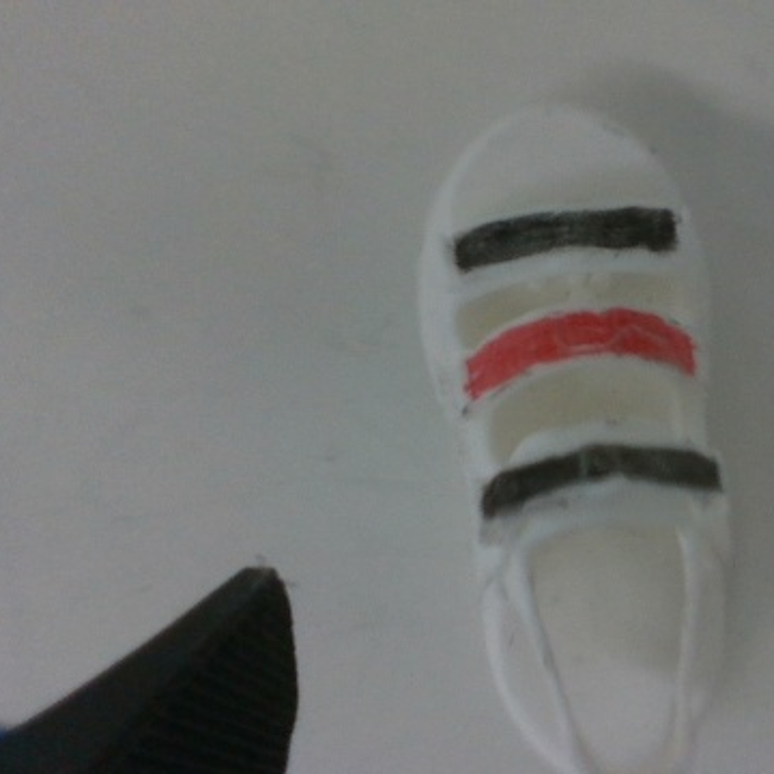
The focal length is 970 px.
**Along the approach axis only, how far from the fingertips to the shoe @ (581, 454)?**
5.9 cm along the approach axis.

